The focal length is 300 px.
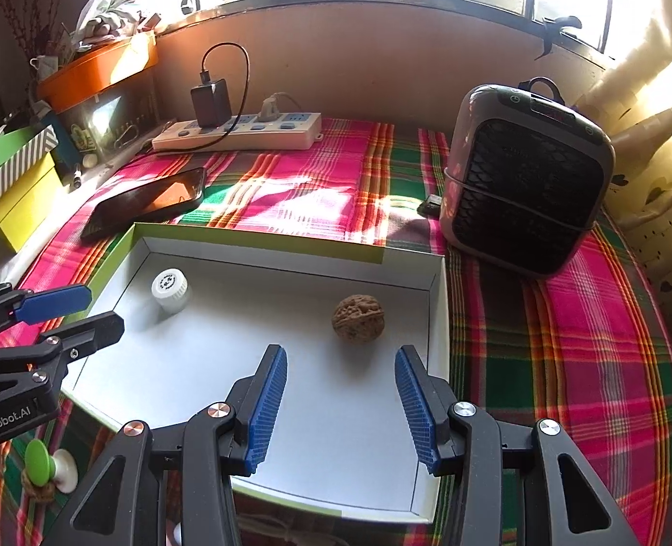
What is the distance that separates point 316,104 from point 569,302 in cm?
45.5

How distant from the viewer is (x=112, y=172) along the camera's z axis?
1.281 feet

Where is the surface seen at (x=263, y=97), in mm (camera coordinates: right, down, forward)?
(-127, -309, 448)

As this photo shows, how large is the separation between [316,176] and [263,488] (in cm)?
27.4

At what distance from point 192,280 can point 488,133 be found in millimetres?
229

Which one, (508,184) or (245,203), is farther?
(245,203)

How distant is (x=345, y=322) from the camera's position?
16.1 centimetres

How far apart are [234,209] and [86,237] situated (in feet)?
0.60

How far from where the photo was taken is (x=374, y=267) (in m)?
0.19

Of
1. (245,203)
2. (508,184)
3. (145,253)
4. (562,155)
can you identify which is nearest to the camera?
(562,155)

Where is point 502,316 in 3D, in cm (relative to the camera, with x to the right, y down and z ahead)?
(11.8, 3.0, 18.6)

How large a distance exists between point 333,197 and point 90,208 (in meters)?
0.33

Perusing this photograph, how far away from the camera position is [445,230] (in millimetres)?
217

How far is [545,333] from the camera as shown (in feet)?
0.57

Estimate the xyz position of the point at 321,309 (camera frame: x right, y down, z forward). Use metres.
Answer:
(-0.009, 0.023, 0.191)

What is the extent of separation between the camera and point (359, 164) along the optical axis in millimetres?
319

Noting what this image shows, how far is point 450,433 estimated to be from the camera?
0.07 metres

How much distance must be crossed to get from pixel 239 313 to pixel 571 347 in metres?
0.24

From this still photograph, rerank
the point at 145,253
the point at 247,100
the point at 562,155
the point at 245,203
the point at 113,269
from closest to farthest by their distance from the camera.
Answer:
1. the point at 562,155
2. the point at 113,269
3. the point at 145,253
4. the point at 245,203
5. the point at 247,100

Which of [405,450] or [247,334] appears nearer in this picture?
[405,450]

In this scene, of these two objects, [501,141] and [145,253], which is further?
[145,253]

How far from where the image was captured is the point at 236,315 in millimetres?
189

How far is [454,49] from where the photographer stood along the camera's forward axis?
31.4 cm
